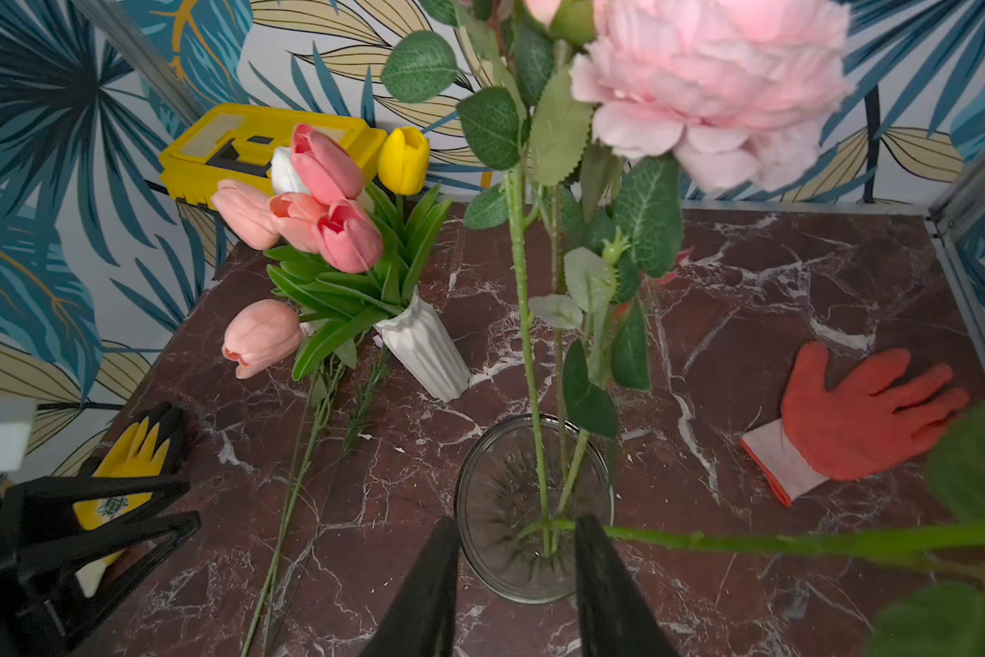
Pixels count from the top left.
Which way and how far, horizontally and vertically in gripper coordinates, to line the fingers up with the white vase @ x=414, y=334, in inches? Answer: Left by 4.0 inches / down by 4.0 inches
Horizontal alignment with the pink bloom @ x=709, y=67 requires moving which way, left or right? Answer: Right
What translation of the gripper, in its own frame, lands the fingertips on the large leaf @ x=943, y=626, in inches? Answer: Right by 3.8 inches / down by 0.4 inches / back by 0.5 inches
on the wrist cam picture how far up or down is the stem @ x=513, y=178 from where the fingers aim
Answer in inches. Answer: Up by 2.3 inches
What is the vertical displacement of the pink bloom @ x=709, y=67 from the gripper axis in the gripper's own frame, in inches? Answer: Up by 3.8 inches
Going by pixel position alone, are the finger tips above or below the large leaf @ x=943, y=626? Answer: Above
